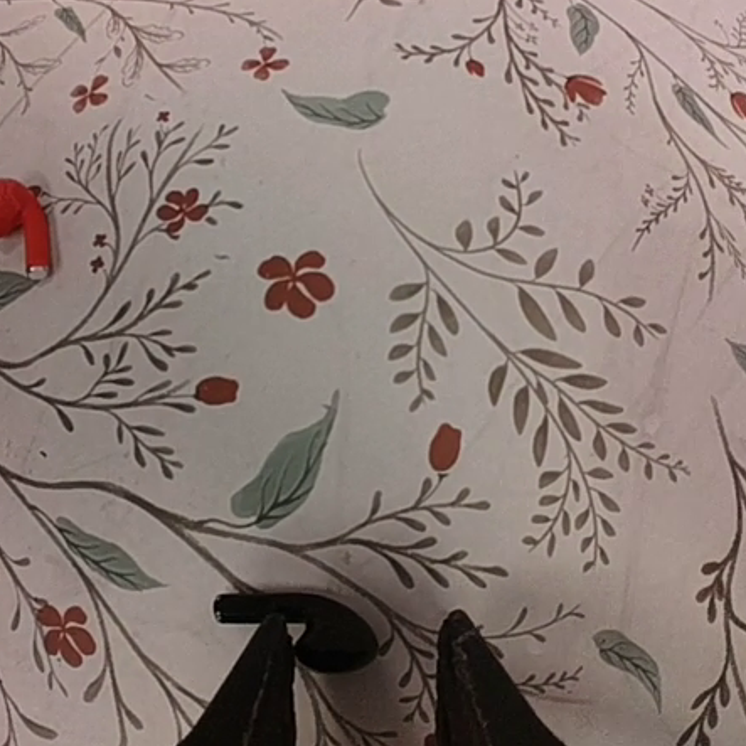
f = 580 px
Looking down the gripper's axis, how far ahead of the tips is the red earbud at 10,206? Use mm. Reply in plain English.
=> The approach depth from the fingertips to the red earbud at 10,206 is about 68 mm.
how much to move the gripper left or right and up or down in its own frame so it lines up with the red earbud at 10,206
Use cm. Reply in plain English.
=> Aligning the claw with the red earbud at 10,206 in the gripper's own frame takes 9.0 cm left and 6.5 cm up.
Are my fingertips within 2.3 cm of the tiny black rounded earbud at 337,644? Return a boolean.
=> true
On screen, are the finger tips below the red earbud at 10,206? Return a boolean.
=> True.
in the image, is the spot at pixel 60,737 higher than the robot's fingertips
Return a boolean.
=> False.
